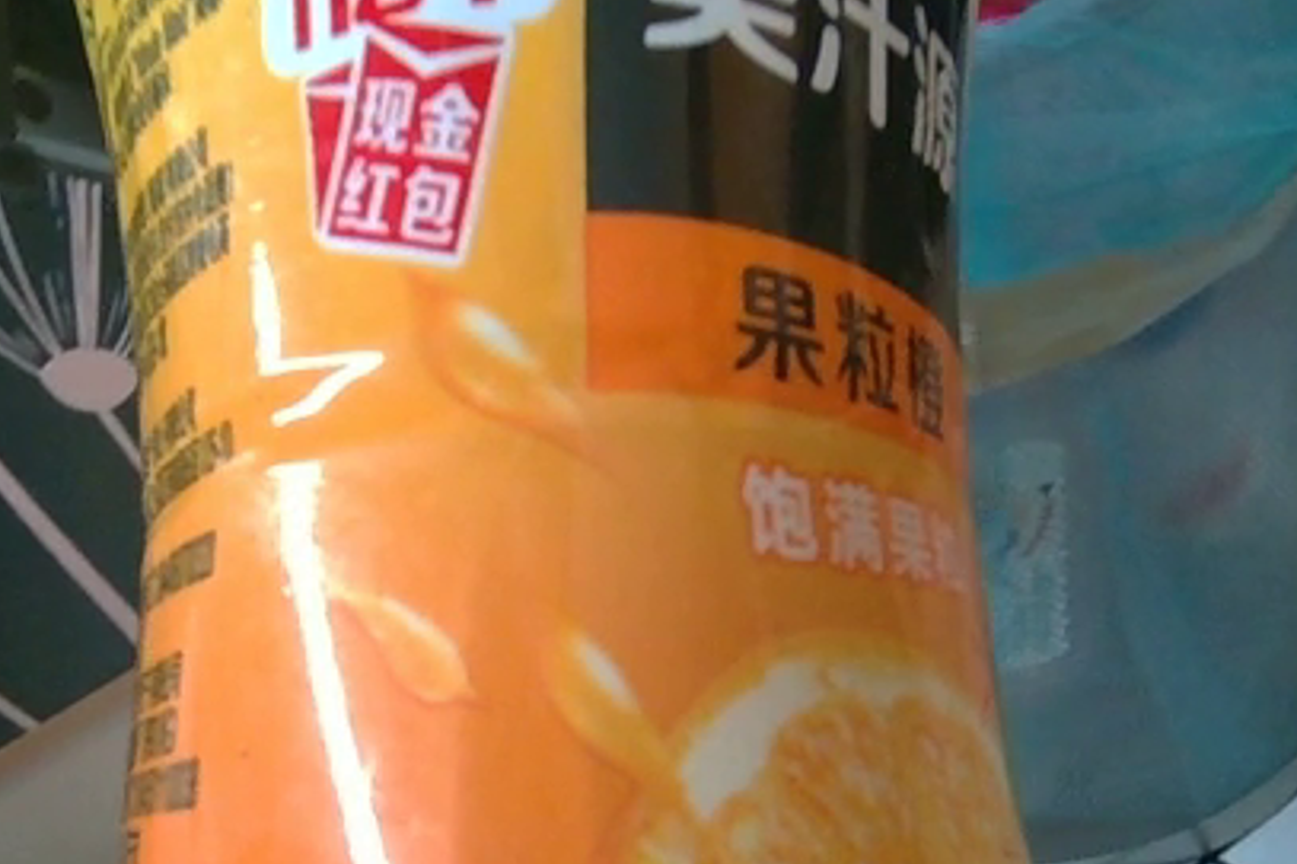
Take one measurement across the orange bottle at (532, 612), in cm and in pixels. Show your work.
Real span ≈ 4.4 cm
Edge pixels: (146, 620), (981, 603)
Span in the image = √((981 − 146)² + (620 − 603)²) = 835 px
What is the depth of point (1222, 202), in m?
0.301
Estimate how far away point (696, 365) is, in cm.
5.8
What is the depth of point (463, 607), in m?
0.055
